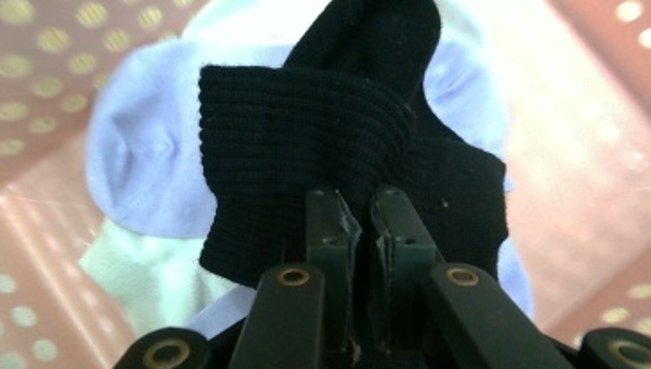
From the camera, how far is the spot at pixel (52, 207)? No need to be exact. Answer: ~166 millimetres
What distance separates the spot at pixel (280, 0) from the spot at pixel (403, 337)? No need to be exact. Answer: ~146 millimetres
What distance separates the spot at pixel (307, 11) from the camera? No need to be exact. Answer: ~169 millimetres
